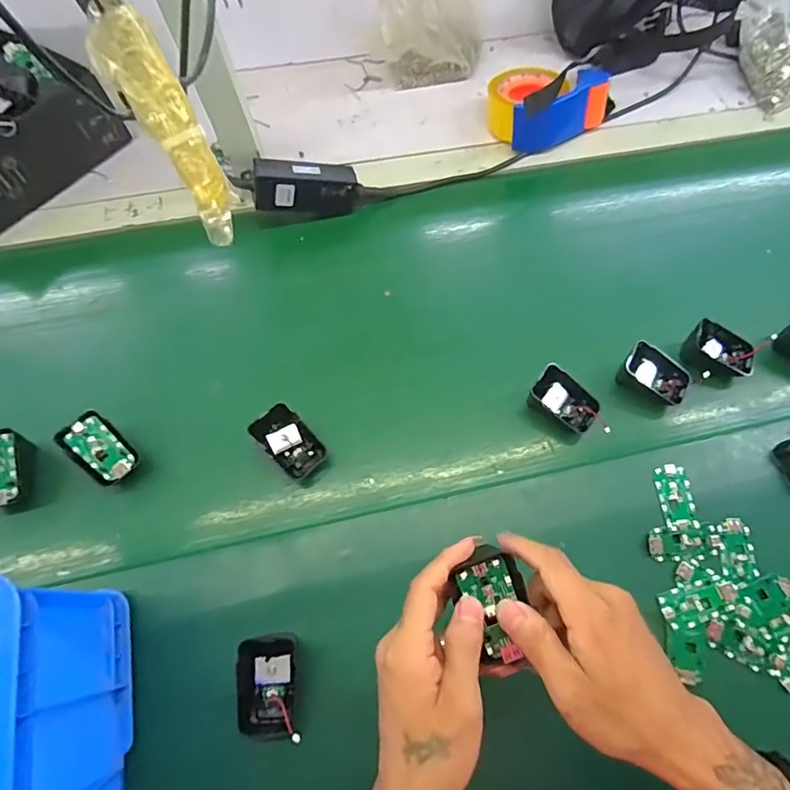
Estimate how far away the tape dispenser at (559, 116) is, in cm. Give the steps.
Edges: (486, 110), (606, 110)
Real span ≈ 16.0 cm
Apparent span = 606 - 486 = 120 px
Focal length ≈ 510 px
Depth = focal length · real span / apparent span = 510 · 16.0 / 120 = 68.0 cm
